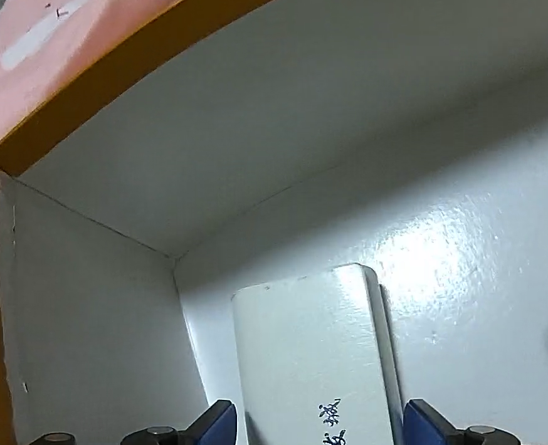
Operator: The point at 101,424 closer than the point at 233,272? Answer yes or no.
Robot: Yes
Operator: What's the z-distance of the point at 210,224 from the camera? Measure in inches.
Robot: 7.7 in
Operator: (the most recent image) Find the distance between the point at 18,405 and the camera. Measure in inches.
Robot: 4.1 in
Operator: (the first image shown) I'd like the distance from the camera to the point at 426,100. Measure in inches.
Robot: 6.7 in
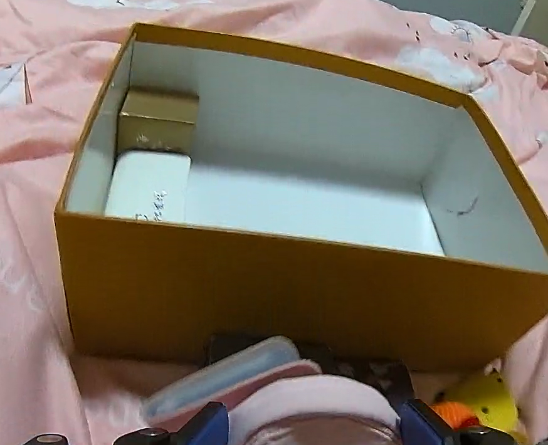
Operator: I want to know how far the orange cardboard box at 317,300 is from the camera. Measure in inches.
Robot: 8.9 in
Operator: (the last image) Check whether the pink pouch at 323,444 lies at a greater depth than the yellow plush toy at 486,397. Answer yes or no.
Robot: No
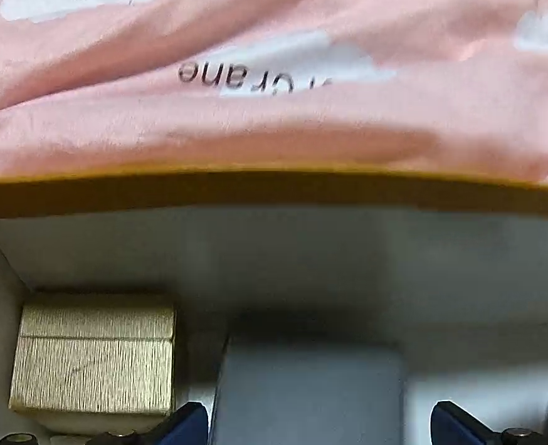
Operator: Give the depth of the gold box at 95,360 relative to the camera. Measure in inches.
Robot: 5.5 in
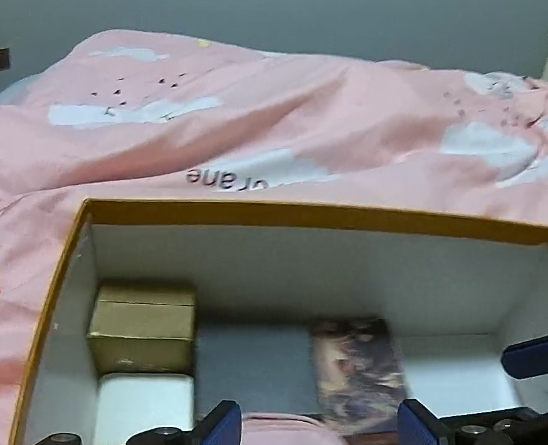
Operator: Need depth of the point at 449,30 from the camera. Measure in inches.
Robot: 69.3 in
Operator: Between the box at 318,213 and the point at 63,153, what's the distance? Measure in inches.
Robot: 11.6 in
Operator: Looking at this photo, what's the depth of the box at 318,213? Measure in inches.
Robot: 10.0 in
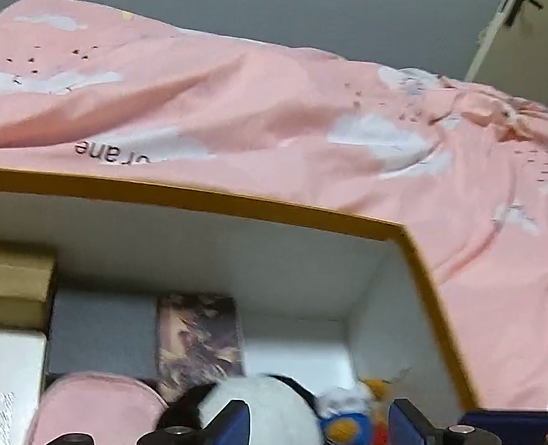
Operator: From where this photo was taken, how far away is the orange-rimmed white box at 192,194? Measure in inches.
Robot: 11.0 in
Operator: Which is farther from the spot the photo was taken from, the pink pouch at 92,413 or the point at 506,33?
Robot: The point at 506,33
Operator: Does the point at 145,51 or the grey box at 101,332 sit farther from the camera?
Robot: The point at 145,51
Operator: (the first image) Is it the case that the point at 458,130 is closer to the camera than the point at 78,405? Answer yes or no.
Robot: No
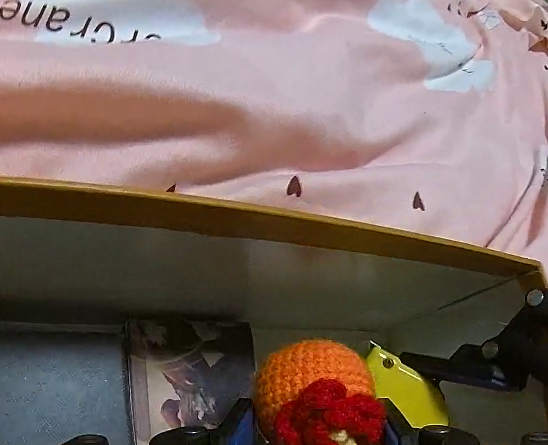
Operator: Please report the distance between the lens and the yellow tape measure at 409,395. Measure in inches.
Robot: 7.3 in
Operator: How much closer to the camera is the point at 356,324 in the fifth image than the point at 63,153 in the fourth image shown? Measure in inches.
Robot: 2.6 in
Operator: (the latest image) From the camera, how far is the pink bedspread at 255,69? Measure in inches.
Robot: 10.8 in
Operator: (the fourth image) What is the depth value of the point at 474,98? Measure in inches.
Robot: 31.2 in
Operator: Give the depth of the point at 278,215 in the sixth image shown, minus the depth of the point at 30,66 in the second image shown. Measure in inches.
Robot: -10.5 in
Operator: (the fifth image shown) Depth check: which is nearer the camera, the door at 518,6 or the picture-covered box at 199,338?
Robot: The picture-covered box
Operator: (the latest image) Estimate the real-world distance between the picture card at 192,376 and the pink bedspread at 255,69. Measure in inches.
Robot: 7.2 in
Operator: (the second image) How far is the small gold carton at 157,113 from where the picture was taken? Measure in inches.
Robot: 13.2 in
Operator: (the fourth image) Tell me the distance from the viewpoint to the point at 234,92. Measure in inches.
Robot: 22.5 in
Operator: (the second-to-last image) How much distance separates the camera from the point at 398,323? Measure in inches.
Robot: 11.9 in
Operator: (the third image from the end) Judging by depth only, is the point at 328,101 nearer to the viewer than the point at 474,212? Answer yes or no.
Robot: No
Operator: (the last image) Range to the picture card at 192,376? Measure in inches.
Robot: 7.1 in
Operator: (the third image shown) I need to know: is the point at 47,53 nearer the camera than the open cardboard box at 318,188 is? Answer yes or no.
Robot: No
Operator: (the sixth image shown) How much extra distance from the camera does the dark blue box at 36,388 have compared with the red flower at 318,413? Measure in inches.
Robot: 1.0 in
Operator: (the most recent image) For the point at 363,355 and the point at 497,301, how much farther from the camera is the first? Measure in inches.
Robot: 1.8 in
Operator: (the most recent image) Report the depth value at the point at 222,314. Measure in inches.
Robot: 7.7 in
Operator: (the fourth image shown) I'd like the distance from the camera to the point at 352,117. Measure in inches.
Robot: 21.1 in
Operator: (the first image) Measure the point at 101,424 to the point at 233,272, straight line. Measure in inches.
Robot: 3.3 in
